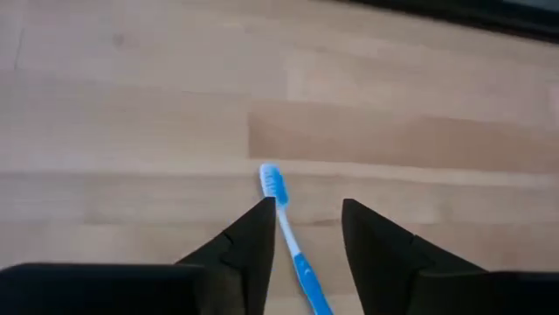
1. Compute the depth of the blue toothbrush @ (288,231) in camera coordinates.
The blue toothbrush @ (288,231) is at a depth of 19.6 cm.
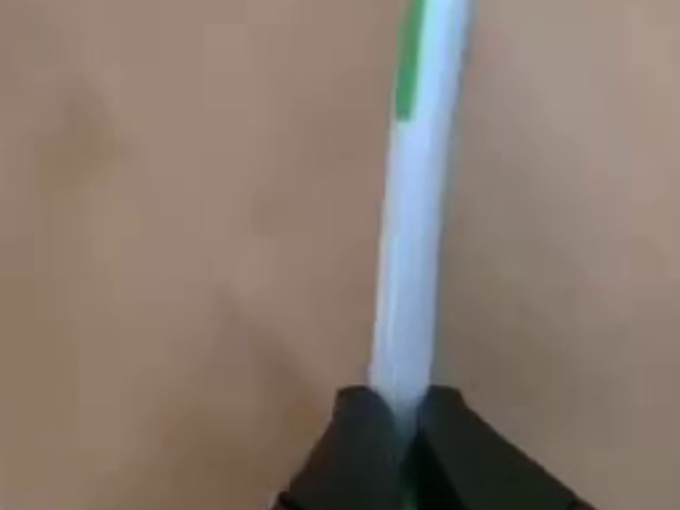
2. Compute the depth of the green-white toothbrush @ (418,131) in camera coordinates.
The green-white toothbrush @ (418,131) is at a depth of 11.2 cm.
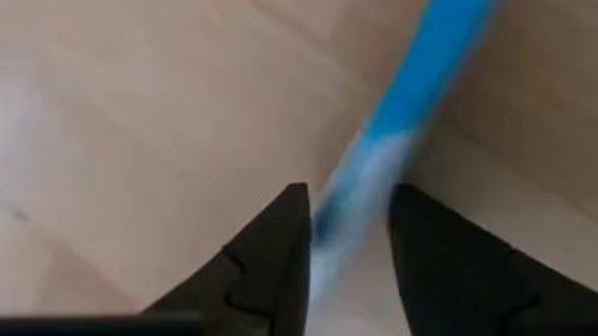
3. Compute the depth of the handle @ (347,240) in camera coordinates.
The handle @ (347,240) is at a depth of 11.8 cm.
